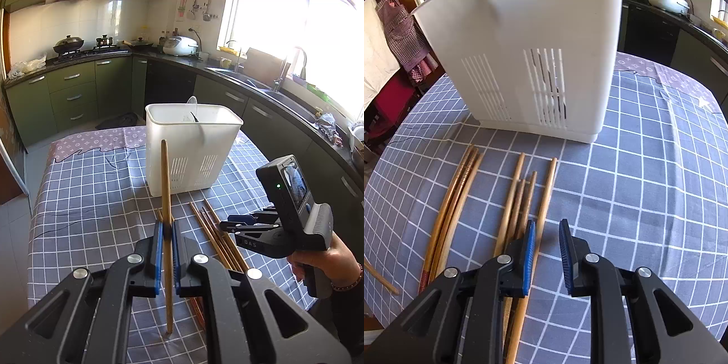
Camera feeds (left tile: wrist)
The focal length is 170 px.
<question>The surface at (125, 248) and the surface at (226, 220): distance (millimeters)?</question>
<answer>186</answer>
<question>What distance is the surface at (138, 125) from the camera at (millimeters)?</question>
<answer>1780</answer>
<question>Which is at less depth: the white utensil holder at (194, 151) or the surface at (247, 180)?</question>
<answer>white utensil holder at (194, 151)</answer>
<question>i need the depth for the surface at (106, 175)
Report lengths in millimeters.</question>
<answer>333</answer>
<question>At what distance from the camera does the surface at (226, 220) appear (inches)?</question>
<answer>12.2</answer>
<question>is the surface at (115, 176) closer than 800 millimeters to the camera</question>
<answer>Yes.</answer>
